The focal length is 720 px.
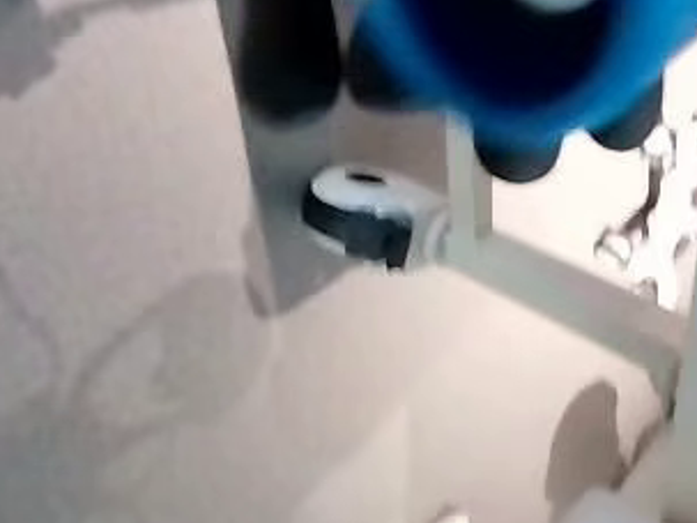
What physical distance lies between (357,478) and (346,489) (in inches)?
0.79

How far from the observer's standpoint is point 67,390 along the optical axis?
0.66 metres

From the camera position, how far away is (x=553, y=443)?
4.301ft

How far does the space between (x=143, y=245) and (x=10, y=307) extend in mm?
103

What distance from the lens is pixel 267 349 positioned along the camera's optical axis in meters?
0.79

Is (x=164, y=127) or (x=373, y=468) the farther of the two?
(x=373, y=468)

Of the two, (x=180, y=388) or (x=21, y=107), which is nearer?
(x=21, y=107)

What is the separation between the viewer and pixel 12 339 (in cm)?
61.6

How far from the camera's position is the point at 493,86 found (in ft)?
0.23

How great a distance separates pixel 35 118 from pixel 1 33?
62 millimetres

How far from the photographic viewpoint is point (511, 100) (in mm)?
69

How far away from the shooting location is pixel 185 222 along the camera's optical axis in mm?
668

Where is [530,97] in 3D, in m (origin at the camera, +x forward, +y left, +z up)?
(0.069, -0.018, 0.016)

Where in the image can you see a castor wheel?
(355,208)

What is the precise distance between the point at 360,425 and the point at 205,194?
39.6 centimetres

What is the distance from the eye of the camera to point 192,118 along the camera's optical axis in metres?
0.64

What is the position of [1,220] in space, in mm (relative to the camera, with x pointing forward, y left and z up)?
(575, 241, 33)

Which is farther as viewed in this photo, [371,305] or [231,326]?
[371,305]
